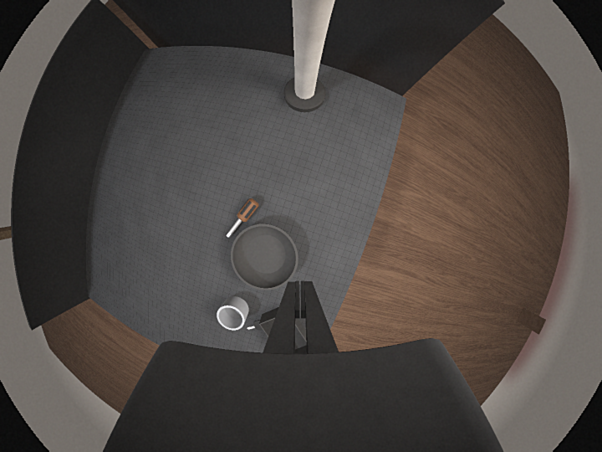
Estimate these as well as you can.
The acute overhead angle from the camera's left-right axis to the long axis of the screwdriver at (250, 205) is 50 deg.
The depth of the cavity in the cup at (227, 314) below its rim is 4.3 centimetres.
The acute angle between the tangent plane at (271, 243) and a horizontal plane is 0 deg.
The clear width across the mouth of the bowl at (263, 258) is 12.6 centimetres.
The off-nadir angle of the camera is 6 deg.
